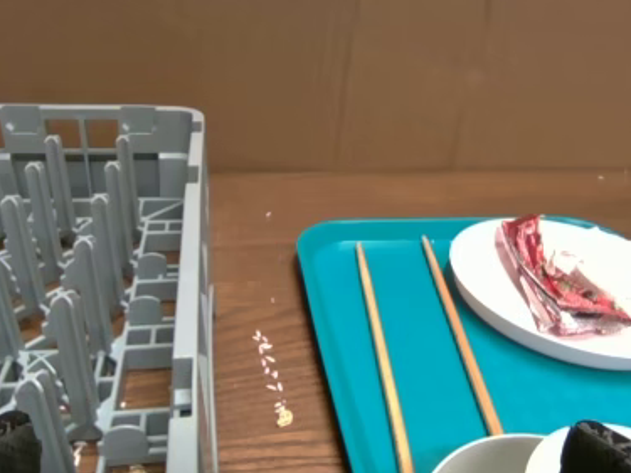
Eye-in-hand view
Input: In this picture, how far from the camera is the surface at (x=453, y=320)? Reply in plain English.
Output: The surface at (x=453, y=320) sits about 39 cm away.
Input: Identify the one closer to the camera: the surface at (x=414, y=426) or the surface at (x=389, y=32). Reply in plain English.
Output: The nearer one is the surface at (x=414, y=426).
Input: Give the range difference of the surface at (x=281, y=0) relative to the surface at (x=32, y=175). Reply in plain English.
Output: About 16 cm further away.
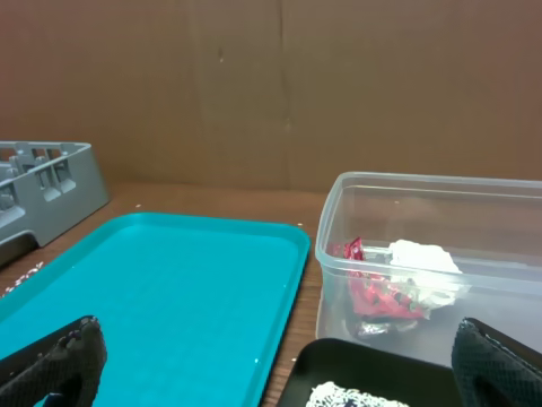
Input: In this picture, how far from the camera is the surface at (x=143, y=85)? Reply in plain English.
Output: The surface at (x=143, y=85) sits about 64 cm away.
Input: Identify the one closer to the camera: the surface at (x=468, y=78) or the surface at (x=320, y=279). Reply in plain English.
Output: The nearer one is the surface at (x=320, y=279).
